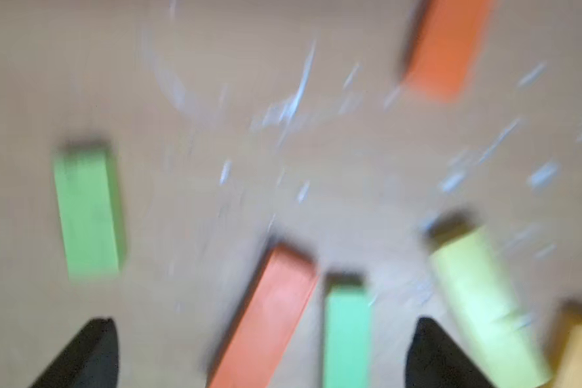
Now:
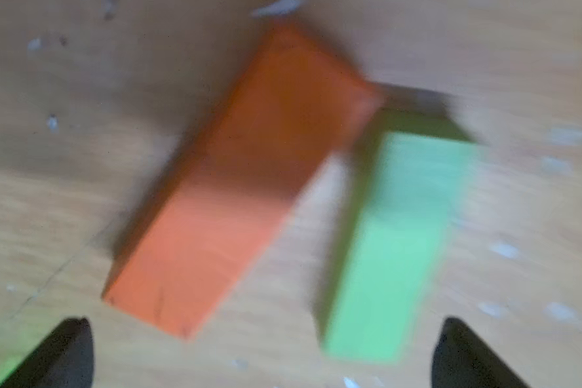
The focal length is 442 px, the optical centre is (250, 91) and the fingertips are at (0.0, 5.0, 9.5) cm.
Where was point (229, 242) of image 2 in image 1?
[264, 355]
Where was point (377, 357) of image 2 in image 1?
out of view
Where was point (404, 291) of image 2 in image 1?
[358, 381]
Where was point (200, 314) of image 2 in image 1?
out of view
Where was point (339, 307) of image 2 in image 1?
out of view
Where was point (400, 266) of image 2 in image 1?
[352, 365]
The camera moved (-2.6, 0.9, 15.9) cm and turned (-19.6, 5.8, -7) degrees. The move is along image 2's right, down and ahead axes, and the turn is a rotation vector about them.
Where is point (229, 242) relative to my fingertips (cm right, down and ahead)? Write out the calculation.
In image 1: (264, 355)
Lens distortion: small, but non-square pixels can throw off triangulation
Depth: about 11.5 cm
Right of the camera: about -0.6 cm
Down from the camera: about 3.7 cm
Offset = (right, down, depth) - fingertips = (-0.6, 3.7, 11.5) - (0.0, 5.0, 9.5) = (-0.6, -1.3, 2.0) cm
Would closing now pinch that exact spot? no
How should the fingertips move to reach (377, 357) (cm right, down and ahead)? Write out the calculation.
In image 1: out of view, so can't triangulate
Depth: about 13.7 cm
Right of the camera: about 3.9 cm
Down from the camera: about 7.7 cm
Offset = (right, down, depth) - fingertips = (3.9, 7.7, 13.7) - (0.0, 5.0, 9.5) = (3.9, 2.7, 4.2) cm
Would closing now pinch that exact spot? no
